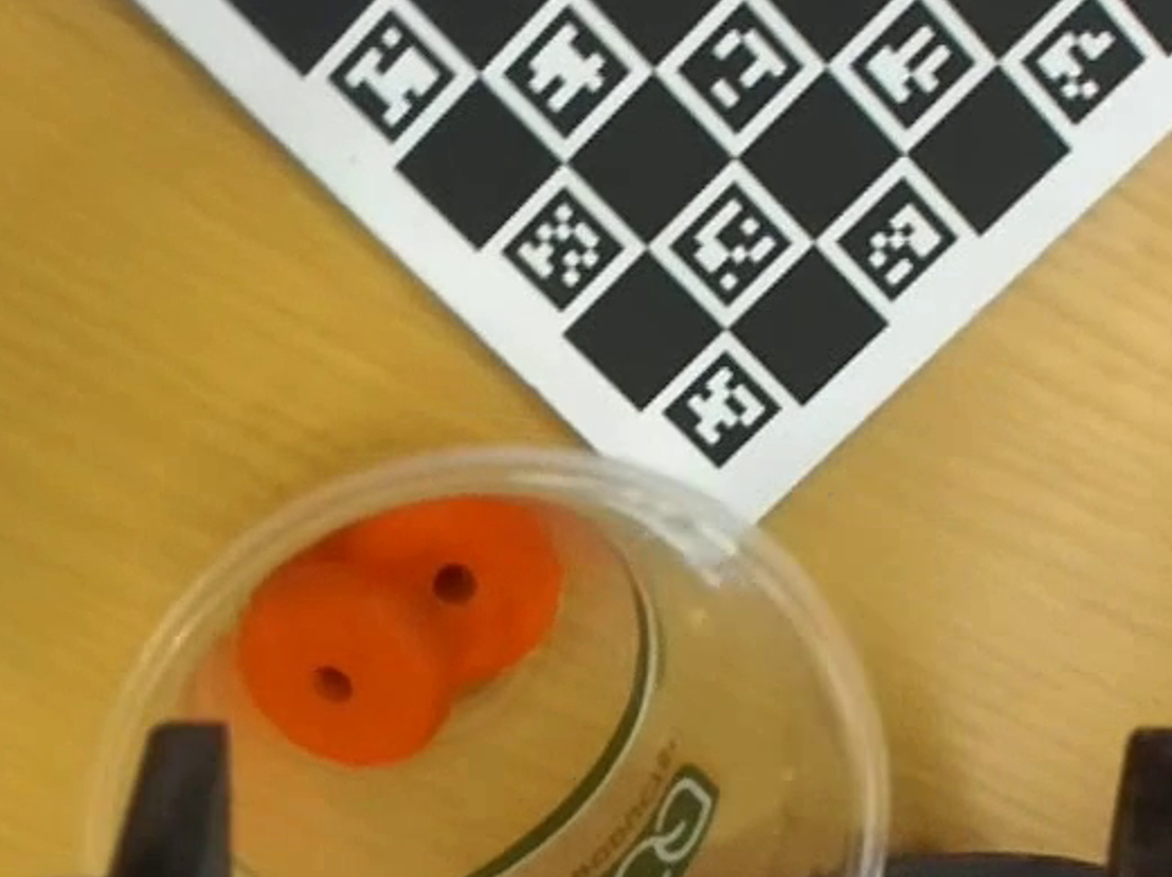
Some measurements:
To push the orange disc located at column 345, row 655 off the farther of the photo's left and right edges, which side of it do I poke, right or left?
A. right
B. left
B
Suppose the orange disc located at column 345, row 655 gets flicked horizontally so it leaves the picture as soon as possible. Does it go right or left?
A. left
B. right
A
